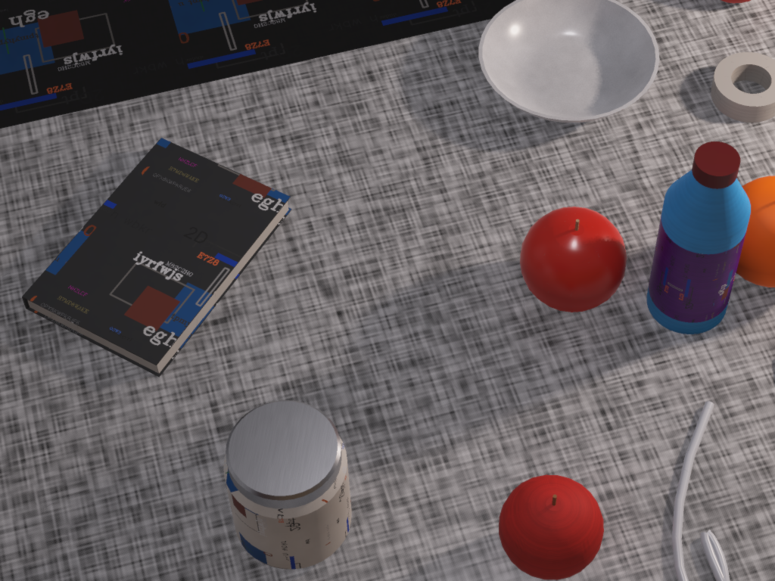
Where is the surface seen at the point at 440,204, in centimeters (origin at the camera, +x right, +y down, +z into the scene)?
(4.0, -6.6, 127.3)

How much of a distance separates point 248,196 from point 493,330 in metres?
0.22

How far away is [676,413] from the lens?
1.16 metres

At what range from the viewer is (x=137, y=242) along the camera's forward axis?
1237 millimetres

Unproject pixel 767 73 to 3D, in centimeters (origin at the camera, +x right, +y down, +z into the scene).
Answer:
(30.4, -17.4, 132.1)

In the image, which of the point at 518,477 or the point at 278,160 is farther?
the point at 278,160

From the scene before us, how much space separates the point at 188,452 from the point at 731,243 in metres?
0.40

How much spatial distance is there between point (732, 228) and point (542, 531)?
9.56 inches

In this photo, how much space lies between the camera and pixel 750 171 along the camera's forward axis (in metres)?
1.28

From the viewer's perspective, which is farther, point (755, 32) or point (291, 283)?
point (755, 32)

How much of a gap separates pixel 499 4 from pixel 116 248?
4.942ft

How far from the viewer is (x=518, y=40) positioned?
4.452 ft

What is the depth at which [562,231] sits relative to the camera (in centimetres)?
116.7

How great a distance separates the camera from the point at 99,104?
8.278ft

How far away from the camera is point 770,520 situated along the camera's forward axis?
1.11m

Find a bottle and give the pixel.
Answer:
(699,243)

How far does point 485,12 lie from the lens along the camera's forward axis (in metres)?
2.62

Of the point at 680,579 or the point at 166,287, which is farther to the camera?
the point at 166,287

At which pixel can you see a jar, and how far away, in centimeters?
(287, 484), 102.3 centimeters
